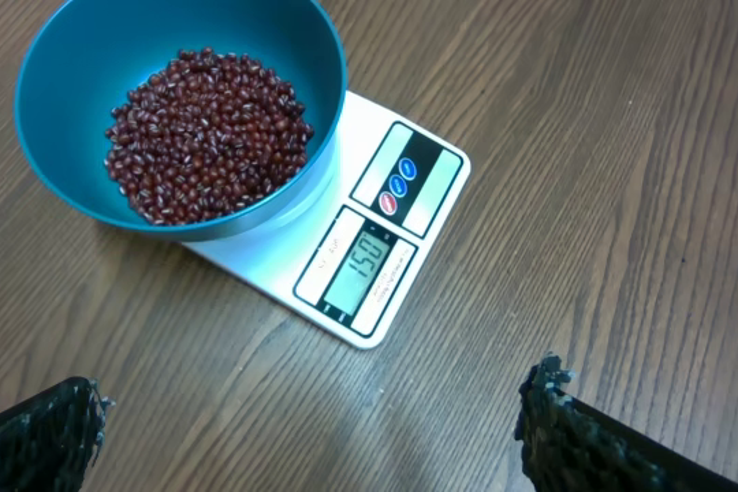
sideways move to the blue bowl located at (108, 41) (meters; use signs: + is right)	-0.12
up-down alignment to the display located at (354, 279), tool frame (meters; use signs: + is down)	0.07
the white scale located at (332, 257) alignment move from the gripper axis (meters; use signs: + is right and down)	[0.01, 0.06]
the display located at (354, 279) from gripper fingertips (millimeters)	182
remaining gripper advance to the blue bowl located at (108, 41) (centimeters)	22
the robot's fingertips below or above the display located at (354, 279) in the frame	below
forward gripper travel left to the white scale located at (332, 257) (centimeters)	18
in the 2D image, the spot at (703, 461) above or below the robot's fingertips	below
